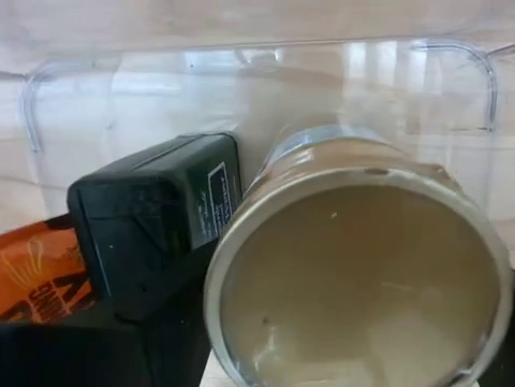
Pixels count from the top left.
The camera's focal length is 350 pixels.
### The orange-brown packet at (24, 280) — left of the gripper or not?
yes

